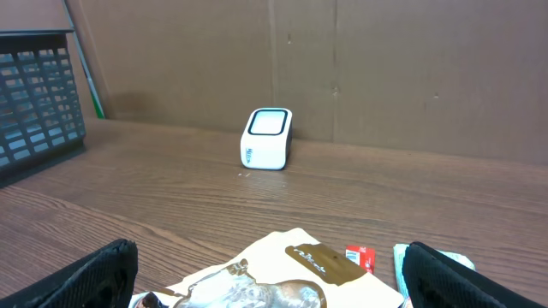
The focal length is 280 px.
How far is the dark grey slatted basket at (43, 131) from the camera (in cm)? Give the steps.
Actual span ~ 27.4 cm
Opposite edges: (42, 30), (42, 162)
Span in the image = 162 - 30 = 132 px
Depth = focal length * actual span / span in the image = 280 * 27.4 / 132 = 58.1 cm
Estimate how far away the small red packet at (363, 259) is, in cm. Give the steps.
Actual span ~ 3.2 cm
Opposite edges: (346, 258), (374, 260)
Span in the image = sqrt((374 - 346)**2 + (260 - 258)**2) = 28 px
Depth = focal length * actual span / span in the image = 280 * 3.2 / 28 = 32.0 cm
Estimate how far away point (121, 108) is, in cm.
95.7
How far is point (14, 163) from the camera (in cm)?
55.2
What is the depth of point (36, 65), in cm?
55.2
